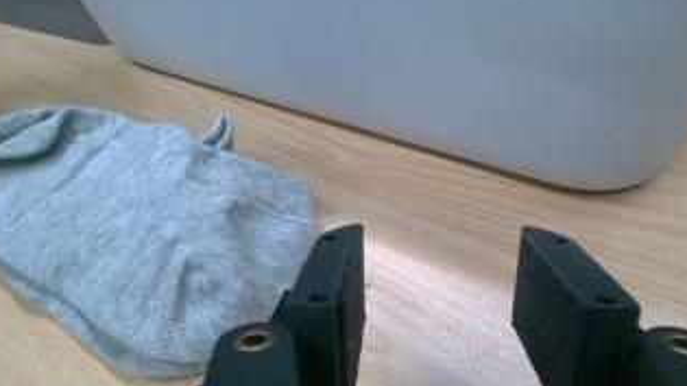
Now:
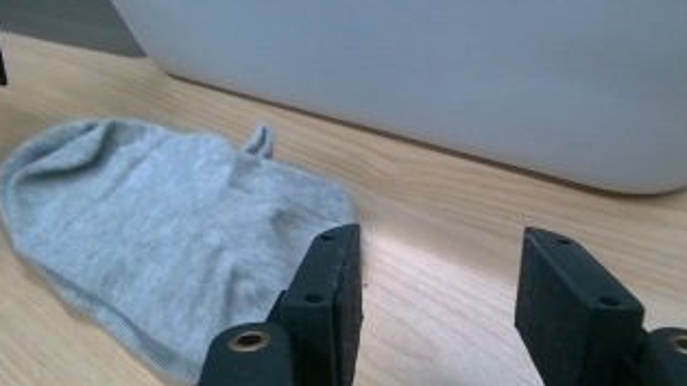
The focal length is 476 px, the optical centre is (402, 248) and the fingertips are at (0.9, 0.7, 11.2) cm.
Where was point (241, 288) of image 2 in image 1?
[194, 280]
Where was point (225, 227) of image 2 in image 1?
[181, 219]
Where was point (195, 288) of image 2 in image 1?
[147, 280]
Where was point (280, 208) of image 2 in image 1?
[235, 200]
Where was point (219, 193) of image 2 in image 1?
[176, 184]
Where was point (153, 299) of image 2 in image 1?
[105, 291]
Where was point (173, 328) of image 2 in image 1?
[123, 319]
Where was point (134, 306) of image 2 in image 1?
[86, 298]
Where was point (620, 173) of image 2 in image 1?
[579, 170]
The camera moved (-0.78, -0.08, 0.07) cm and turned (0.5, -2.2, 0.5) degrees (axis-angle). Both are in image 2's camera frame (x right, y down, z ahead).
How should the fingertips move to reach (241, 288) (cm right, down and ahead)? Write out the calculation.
Match in image 1: (194, 280)
Lens distortion: small
Corrected for the turn = (194, 280) rotated by (-0.5, 2.2, -0.5) degrees = (216, 285)
Parallax in x = 216 - 241 = -25 px
Pixels from centre = 216 - 402 = -186 px
Depth = (focal length * move right - pixels from centre * move ahead) / parallax = (476 * (-0.78) - (-186) * 0.07) / (-25) = (-371.28 - (-13.02)) / (-25) = -358.26 / (-25) = 14.3 cm
Right of the camera = (x - centre x) * depth / focal length = (241 - 402) * 14.3 / 476 = -4.8 cm
Down from the camera = (y - centre y) * depth / focal length = (288 - 248) * 14.3 / 476 = 1.2 cm
From the fingertips = (right, down, depth) - fingertips = (-4.8, 1.2, 14.3) - (0.9, 0.7, 11.2) = (-5.7, 0.5, 3.1) cm
If I closed now, would that point be between the fingertips? no
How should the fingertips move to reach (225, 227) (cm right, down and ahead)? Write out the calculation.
Match in image 1: (181, 219)
Lens distortion: small
Corrected for the turn = (181, 219) rotated by (-0.5, 2.2, -0.5) degrees = (203, 225)
Parallax in x = 203 - 225 = -22 px
Pixels from centre = 203 - 402 = -199 px
Depth = (focal length * move right - pixels from centre * move ahead) / parallax = (476 * (-0.78) - (-199) * 0.07) / (-22) = (-371.28 - (-13.93)) / (-22) = -357.35 / (-22) = 16.2 cm
Right of the camera = (x - centre x) * depth / focal length = (225 - 402) * 16.2 / 476 = -6.0 cm
Down from the camera = (y - centre y) * depth / focal length = (227 - 248) * 16.2 / 476 = -0.7 cm
From the fingertips = (right, down, depth) - fingertips = (-6.0, -0.7, 16.2) - (0.9, 0.7, 11.2) = (-6.9, -1.4, 5.0) cm
If I closed now, would that point be between the fingertips? no
